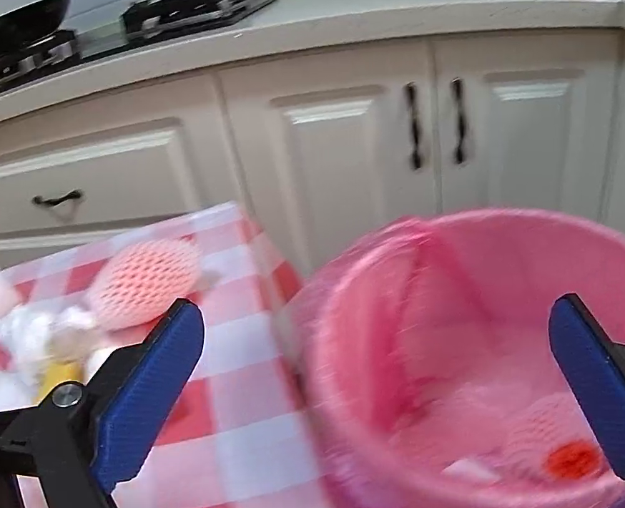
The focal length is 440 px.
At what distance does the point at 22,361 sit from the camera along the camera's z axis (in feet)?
0.985

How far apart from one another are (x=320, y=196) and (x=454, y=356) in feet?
1.169

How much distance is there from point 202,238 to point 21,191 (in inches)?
19.59

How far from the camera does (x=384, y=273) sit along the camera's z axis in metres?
0.322

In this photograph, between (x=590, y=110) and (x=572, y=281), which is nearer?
(x=572, y=281)

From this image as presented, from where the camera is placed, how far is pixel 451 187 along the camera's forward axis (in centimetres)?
64.8

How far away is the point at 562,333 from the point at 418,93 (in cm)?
52.6

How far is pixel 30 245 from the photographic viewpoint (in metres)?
0.796

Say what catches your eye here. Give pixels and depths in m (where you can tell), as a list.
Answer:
- pink-lined trash bin [508, 368]: 0.376 m
- white cabinets [518, 139]: 0.588 m
- pink foam fruit net [546, 430]
- countertop [375, 11]: 0.471 m
- red-and-white checked table [247, 490]: 0.257 m
- pan [31, 11]: 0.714 m

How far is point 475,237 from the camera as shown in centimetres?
33.1

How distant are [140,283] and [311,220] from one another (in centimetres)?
37.7

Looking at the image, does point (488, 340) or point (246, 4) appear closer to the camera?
point (488, 340)

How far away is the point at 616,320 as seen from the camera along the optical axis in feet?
0.920

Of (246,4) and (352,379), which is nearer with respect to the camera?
(352,379)

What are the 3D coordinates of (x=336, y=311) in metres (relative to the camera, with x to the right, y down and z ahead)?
(0.015, 0.037, 0.278)

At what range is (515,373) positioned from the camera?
1.206ft

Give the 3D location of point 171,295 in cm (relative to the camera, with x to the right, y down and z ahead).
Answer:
(-13.0, 4.1, 39.3)

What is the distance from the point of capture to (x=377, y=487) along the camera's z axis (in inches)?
8.89
